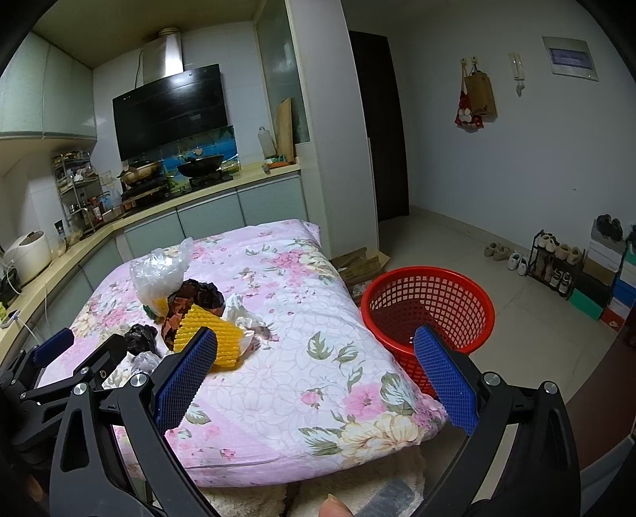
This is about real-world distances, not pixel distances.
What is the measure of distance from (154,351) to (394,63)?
2.799 metres

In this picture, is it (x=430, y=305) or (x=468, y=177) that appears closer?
(x=430, y=305)

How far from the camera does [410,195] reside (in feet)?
8.143

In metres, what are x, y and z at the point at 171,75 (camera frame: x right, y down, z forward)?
(-1.018, -1.304, 1.116)

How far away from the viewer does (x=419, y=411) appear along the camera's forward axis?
18.7 cm

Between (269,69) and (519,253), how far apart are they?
2.247 meters

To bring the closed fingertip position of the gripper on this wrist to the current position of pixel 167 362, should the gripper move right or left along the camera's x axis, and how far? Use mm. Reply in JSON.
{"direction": "left", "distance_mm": 58}

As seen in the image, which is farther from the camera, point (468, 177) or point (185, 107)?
point (468, 177)

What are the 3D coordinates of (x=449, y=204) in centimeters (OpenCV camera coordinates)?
(127.0, -53.6, 203.9)

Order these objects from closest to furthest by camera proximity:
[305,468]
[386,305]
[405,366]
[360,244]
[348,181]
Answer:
[305,468], [405,366], [386,305], [348,181], [360,244]

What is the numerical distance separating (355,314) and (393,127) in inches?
93.85

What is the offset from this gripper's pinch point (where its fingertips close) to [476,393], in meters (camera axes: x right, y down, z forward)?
(0.050, 0.006, -0.072)

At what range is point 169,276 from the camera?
284 mm

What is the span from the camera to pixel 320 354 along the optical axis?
264mm

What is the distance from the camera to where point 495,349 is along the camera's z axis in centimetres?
86.7

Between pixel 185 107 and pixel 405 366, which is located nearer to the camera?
pixel 405 366

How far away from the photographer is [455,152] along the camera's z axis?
173.3cm

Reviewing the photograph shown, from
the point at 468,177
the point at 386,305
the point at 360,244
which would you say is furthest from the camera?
the point at 468,177

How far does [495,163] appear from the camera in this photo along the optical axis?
4.621 feet

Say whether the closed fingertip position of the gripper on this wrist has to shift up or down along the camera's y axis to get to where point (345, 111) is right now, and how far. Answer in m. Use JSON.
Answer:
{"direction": "up", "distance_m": 0.783}

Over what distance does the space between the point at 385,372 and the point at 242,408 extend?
0.501 ft

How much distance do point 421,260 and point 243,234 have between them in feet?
4.585

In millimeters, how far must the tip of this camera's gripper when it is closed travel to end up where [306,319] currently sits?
191

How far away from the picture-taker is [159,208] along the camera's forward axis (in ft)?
3.700

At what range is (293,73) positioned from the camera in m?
0.994

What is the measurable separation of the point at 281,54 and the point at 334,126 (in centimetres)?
62.0

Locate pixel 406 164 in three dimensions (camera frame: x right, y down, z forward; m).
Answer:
(0.956, -1.026, 2.328)
